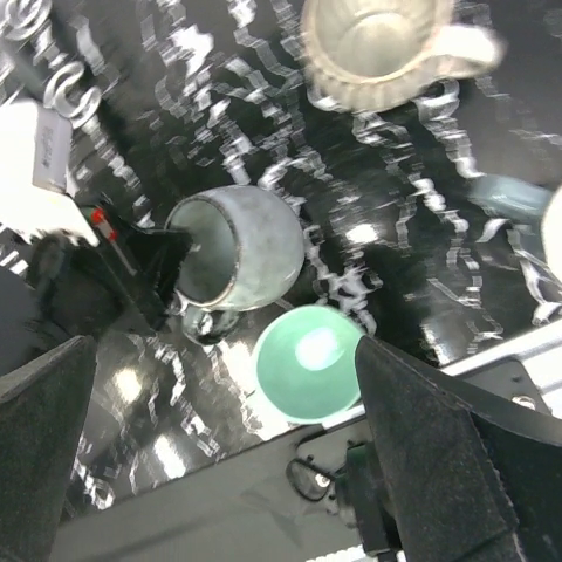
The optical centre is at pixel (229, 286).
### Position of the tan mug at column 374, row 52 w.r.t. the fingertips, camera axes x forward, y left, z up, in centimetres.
(21.1, -11.6, 20.5)

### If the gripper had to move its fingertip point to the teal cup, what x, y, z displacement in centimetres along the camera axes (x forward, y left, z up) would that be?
(25.2, -6.7, -3.8)

